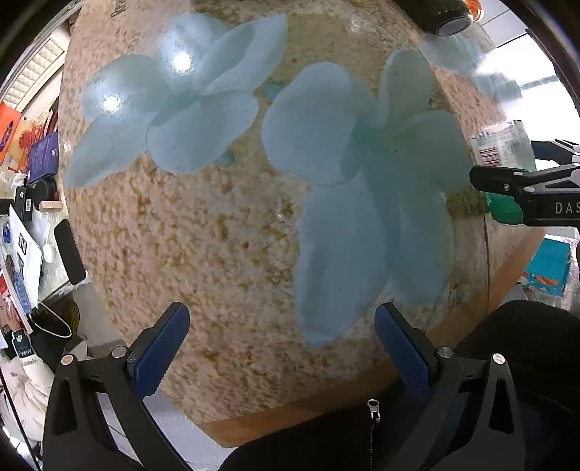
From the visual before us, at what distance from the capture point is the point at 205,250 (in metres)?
0.12

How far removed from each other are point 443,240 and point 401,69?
14.3cm

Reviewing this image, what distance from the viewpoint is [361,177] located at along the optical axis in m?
0.13

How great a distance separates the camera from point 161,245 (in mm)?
120

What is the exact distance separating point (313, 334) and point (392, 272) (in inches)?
2.72

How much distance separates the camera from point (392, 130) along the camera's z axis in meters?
0.13

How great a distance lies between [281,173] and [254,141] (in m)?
0.03

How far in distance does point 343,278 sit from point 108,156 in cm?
17.8

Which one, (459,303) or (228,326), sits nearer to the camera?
(228,326)

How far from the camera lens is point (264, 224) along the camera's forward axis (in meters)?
0.13

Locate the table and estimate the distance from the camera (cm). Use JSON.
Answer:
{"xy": [218, 236], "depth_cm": 12.3}

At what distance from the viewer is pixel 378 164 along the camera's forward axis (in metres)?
0.13

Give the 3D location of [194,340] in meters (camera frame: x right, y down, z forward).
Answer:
(-0.061, 0.067, 0.130)

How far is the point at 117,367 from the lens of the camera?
51 mm

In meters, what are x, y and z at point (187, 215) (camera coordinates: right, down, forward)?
(-0.056, -0.015, 0.120)

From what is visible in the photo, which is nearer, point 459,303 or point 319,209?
point 319,209

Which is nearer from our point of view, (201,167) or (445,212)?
(201,167)

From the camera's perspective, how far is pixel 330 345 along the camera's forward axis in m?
0.14
